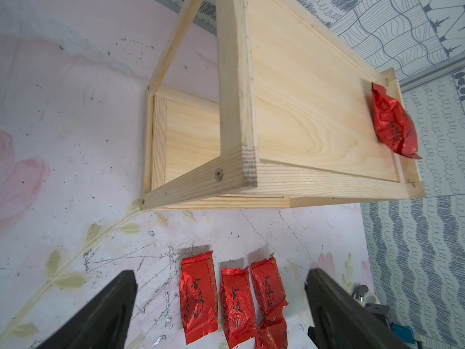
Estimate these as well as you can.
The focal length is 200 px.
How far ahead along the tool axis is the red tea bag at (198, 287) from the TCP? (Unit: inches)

Around 4.6in

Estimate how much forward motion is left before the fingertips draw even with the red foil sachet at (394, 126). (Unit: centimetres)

Around 16.9cm

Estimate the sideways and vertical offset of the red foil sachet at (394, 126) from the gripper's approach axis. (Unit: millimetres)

209mm to the right; 25mm up

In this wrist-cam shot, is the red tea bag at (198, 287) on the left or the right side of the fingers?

Left

